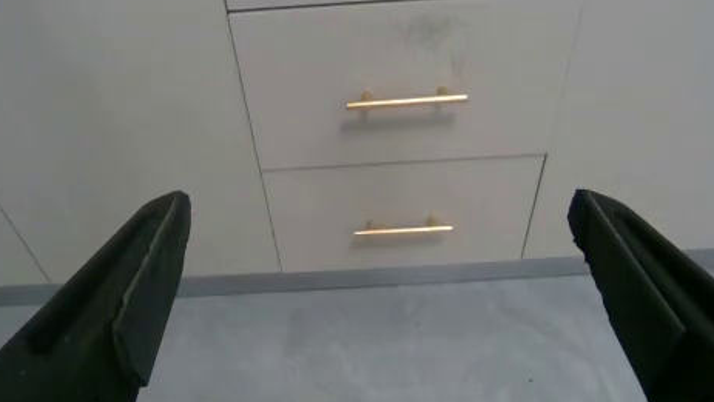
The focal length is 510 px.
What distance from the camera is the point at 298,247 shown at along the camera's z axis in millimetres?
834

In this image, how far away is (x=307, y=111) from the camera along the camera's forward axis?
0.66 m

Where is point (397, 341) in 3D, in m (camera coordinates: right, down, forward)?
(0.065, 0.230, 0.819)

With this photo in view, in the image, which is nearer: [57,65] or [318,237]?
[57,65]

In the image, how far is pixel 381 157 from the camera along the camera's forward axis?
72.0cm

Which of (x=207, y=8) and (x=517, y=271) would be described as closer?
(x=207, y=8)

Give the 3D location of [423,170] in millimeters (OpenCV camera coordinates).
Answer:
(96, -44, 737)

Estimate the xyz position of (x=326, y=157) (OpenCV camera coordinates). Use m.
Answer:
(-0.044, -0.060, 0.714)

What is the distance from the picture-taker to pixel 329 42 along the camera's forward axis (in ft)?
1.97

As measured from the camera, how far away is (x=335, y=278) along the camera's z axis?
90.8cm

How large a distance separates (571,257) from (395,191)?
1.200 feet

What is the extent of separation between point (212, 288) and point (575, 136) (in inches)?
25.59

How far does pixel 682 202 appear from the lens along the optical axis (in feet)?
2.65

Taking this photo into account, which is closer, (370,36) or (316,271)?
(370,36)

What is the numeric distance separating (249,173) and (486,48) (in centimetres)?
35.7

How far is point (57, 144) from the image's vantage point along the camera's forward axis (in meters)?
0.67

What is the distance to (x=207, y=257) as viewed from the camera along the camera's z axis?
841mm

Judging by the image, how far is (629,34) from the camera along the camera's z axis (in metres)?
0.61

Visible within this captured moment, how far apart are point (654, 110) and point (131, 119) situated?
69.5 cm

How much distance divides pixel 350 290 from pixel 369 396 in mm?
196

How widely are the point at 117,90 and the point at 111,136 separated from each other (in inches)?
2.96
